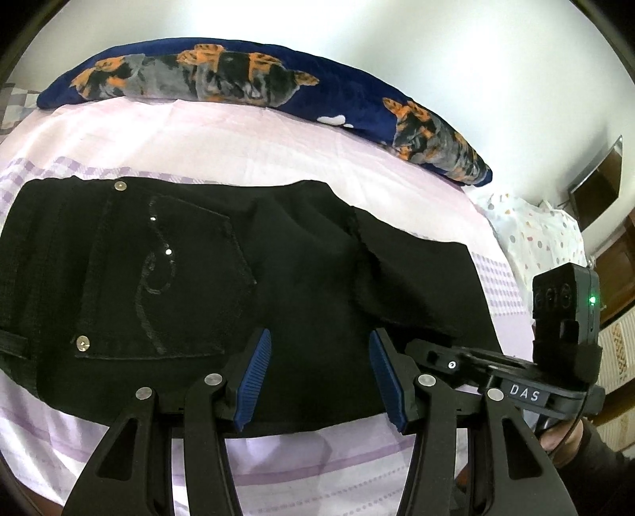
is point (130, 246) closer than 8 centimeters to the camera no
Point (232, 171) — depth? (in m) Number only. 0.251
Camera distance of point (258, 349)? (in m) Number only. 0.100
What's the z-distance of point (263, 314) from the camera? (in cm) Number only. 17.9
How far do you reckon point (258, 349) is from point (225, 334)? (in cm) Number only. 6.9
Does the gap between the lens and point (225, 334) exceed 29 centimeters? no
